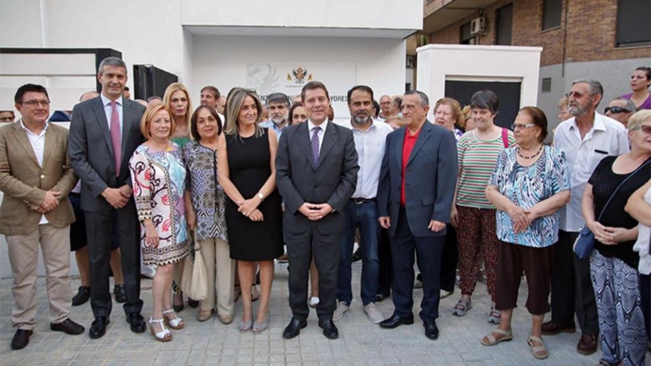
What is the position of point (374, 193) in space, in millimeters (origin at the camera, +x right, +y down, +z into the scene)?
(467, 101, 4535)

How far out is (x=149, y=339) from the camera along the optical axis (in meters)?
4.12

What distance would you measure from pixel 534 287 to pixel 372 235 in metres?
1.48

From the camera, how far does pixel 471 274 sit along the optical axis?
15.6 ft

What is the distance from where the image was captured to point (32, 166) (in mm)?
3996

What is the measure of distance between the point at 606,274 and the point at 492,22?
19896mm

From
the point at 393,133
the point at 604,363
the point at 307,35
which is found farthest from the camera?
the point at 307,35

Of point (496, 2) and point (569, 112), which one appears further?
point (496, 2)

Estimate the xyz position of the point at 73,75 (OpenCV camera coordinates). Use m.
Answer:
(-3.38, -1.44, 6.34)

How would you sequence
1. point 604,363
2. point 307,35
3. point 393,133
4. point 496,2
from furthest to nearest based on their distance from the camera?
point 496,2, point 307,35, point 393,133, point 604,363

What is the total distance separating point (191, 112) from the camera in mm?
4645

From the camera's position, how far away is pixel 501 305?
4.02 metres

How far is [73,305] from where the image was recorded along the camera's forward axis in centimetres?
486

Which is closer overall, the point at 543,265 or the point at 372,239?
the point at 543,265

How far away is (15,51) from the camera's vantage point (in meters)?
6.20

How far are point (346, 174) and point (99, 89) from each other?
3.85 metres

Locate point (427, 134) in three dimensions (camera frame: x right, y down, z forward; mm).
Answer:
(896, -427, 4145)

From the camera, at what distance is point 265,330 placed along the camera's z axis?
432 centimetres

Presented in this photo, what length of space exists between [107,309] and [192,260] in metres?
0.85

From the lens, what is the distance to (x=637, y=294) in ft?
10.8

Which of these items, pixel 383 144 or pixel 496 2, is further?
pixel 496 2

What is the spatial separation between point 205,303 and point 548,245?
3.13m

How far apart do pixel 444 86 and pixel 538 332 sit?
7395 millimetres
